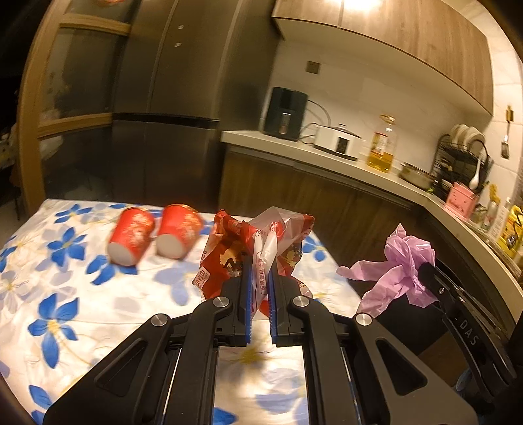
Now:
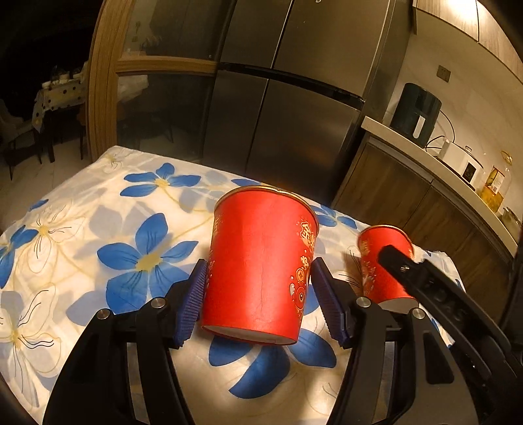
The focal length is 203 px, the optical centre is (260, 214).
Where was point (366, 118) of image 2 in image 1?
[224, 132]
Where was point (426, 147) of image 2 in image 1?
[298, 137]
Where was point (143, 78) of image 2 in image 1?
[58, 137]
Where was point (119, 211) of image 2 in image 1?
[54, 229]
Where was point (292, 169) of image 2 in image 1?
[175, 189]
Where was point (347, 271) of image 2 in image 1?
hidden
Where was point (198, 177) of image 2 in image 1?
[91, 207]
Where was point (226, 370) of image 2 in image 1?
[90, 275]
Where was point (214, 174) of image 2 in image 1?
[100, 204]
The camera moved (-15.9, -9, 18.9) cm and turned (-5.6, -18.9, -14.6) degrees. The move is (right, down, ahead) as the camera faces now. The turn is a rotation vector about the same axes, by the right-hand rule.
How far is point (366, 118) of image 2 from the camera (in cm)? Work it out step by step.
Match in image 1: (224, 132)
Lens distortion: too large to triangulate
Depth by eye ~ 58.6 cm
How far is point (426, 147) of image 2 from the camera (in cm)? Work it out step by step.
Match in image 1: (298, 137)
Lens distortion: too large to triangulate
Depth by eye ~ 72.6 cm
